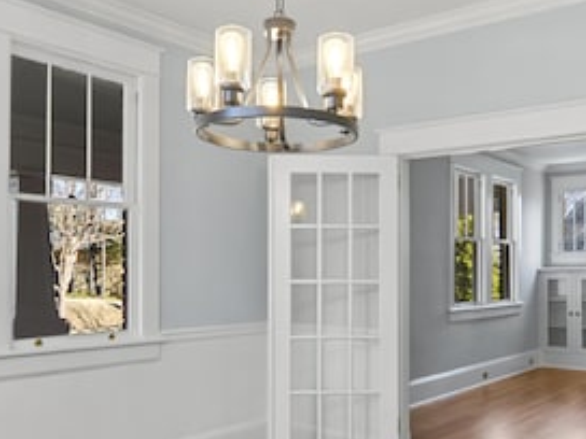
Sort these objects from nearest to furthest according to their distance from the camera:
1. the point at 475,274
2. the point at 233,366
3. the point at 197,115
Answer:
the point at 197,115
the point at 233,366
the point at 475,274

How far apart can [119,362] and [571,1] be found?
10.9 feet

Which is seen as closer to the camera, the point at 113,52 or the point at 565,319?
the point at 113,52

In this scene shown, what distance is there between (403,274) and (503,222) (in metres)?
4.69

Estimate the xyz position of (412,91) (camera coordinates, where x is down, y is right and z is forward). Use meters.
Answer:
(-0.82, 0.78, 4.65)

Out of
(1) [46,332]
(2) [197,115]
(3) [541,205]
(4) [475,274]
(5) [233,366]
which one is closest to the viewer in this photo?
(2) [197,115]

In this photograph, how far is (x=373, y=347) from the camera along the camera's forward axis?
4554 mm

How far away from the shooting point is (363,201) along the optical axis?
4.61 meters

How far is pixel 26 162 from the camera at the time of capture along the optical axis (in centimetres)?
395

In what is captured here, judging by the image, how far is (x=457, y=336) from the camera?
766 cm

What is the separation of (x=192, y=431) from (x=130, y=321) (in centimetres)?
87

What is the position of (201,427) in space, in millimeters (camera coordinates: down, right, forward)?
(1409, -615, 4714)

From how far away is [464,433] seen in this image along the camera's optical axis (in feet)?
18.6

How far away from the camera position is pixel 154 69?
460cm

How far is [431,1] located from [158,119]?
1.82 m

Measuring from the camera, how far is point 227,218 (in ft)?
16.6

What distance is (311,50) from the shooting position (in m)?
5.18

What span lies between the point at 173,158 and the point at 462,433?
321 centimetres

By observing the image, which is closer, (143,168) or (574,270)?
(143,168)

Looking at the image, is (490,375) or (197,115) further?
(490,375)

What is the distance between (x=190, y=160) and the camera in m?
4.83

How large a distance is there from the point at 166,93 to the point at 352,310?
6.07 feet

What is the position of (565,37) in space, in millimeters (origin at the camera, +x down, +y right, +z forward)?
(-1012, 1535, 4043)
